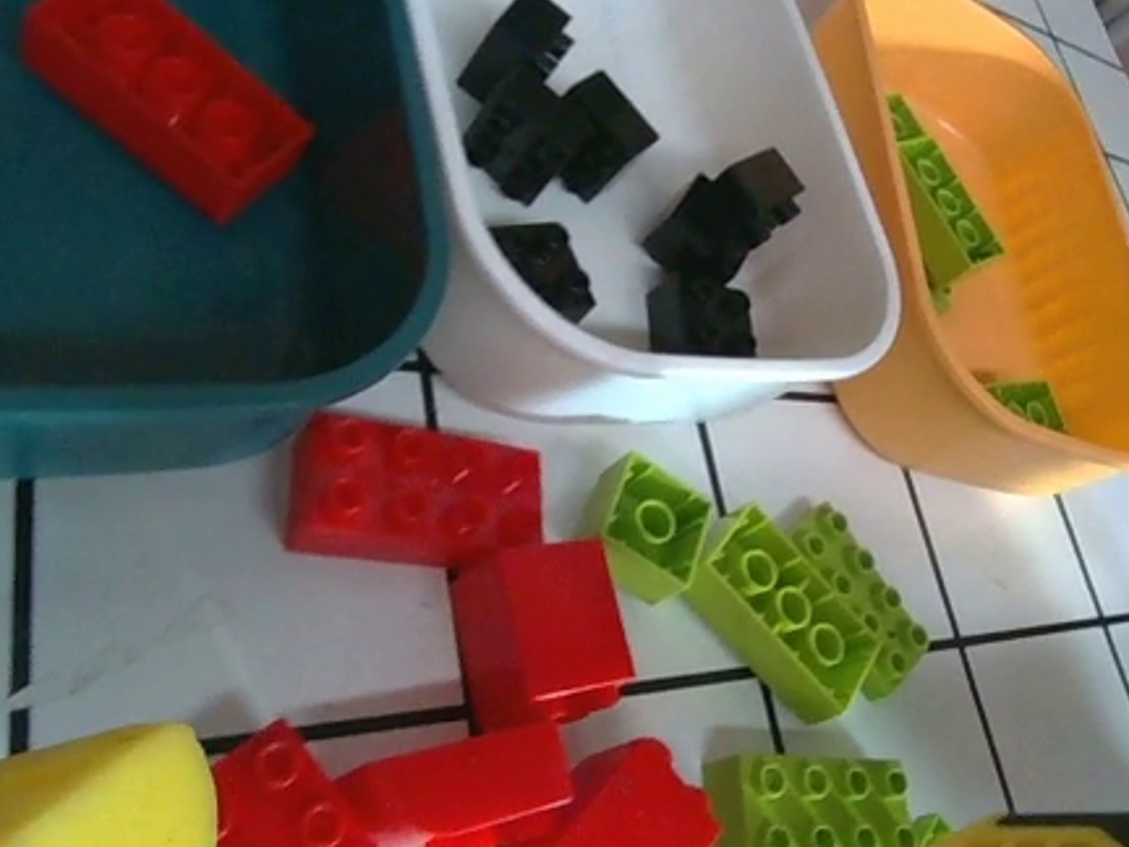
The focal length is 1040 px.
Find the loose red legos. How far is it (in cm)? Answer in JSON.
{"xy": [409, 487], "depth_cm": 26.1}
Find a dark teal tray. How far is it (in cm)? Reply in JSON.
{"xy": [30, 265], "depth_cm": 24.8}
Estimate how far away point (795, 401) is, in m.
0.40
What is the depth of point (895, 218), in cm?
37.5
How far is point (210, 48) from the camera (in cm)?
27.6
